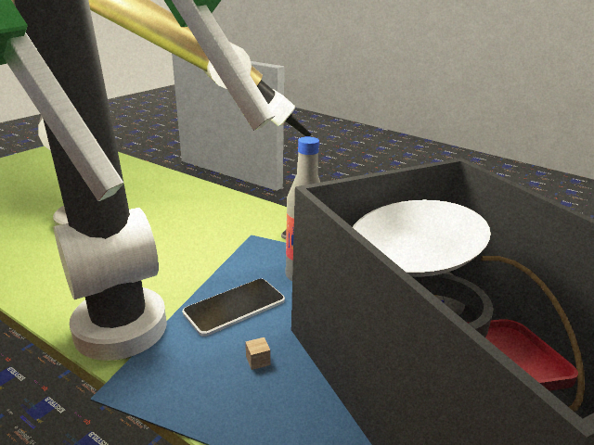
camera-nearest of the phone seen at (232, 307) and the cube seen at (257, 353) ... the cube
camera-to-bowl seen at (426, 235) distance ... 589 millimetres
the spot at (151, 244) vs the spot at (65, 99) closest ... the spot at (65, 99)
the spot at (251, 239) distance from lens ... 895 millimetres
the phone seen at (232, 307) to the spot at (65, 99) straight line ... 530 millimetres
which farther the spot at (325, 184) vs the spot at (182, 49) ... the spot at (182, 49)
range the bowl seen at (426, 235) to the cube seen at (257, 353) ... 255 millimetres
